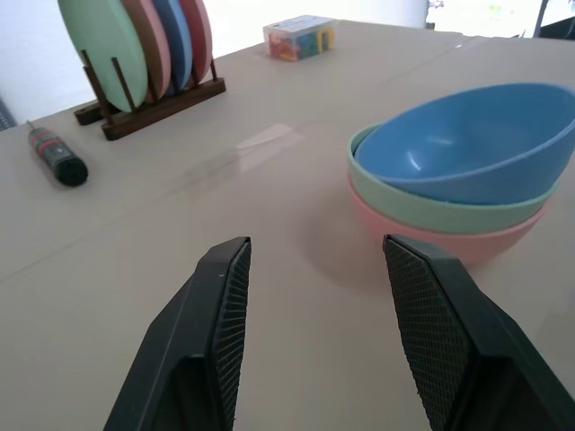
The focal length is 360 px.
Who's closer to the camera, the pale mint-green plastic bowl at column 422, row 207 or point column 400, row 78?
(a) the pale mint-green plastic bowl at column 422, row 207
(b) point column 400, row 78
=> a
